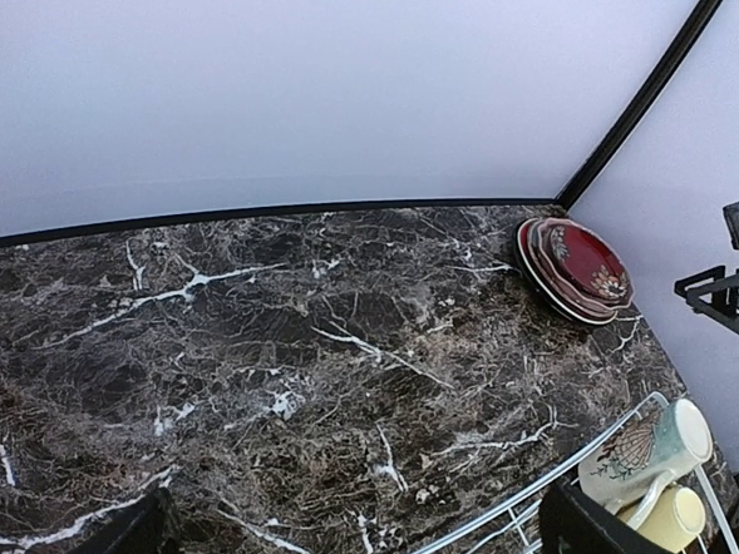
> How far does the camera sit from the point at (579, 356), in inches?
22.8
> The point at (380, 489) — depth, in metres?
0.364
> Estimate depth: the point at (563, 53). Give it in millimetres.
556
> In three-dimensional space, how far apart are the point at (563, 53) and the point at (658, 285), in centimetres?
50.4
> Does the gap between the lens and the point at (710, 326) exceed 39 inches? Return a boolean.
false
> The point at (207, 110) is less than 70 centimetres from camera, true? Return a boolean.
true
